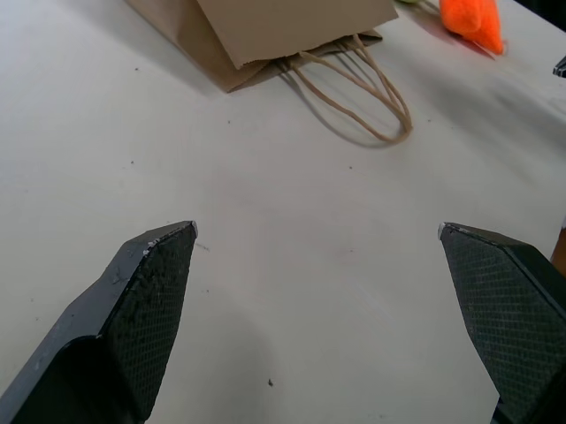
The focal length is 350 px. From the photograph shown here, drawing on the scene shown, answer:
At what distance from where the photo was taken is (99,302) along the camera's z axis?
6.0 cm

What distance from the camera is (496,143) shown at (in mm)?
294

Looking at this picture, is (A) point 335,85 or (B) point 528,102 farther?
(B) point 528,102

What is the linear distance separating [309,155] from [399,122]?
9.3cm

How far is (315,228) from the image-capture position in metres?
0.182

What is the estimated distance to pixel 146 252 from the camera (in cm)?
7.0

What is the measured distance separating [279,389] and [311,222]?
83 millimetres

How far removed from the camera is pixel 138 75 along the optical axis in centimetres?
20.9

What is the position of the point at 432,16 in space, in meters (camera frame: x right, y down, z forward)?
(0.185, -0.244, 0.431)

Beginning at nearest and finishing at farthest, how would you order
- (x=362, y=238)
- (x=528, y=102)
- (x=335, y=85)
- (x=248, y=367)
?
(x=248, y=367) < (x=362, y=238) < (x=335, y=85) < (x=528, y=102)

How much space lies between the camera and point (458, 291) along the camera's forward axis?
0.302ft

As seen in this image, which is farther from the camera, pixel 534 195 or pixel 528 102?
pixel 528 102

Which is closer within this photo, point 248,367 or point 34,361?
point 34,361

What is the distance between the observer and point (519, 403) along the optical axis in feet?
0.217

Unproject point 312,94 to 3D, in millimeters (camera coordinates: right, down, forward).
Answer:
(20, -84, 249)

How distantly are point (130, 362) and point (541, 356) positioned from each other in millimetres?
73

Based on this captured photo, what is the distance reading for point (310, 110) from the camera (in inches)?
9.34

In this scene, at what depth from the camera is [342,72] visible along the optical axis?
0.902 ft

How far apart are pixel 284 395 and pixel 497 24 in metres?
0.451

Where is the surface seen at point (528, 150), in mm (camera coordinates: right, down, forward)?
(215, -54, 305)

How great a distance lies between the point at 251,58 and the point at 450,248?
0.171 m

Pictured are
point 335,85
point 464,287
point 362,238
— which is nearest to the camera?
point 464,287

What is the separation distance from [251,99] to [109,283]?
184 mm
